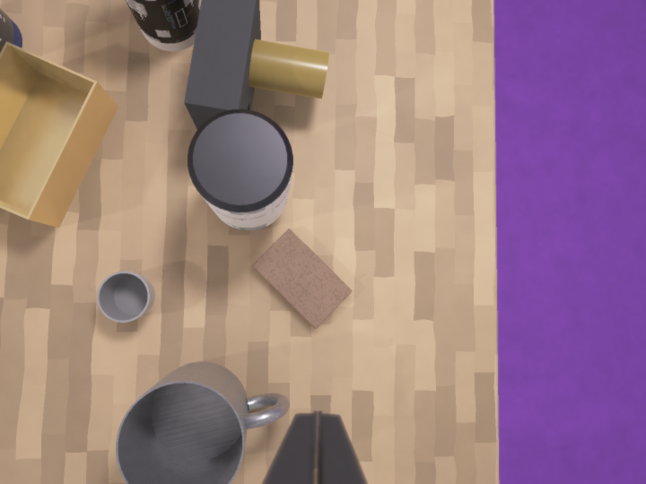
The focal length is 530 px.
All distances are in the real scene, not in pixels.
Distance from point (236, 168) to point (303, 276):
138 mm
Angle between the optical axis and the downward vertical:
7 deg
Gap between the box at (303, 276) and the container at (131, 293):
80 mm
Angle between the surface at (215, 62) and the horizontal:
0 deg
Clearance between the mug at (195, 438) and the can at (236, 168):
110 mm
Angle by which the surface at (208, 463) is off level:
88 deg
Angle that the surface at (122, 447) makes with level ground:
90 deg
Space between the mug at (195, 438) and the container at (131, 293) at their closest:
49 mm
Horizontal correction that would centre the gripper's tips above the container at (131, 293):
122 mm
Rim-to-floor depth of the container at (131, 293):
30 mm
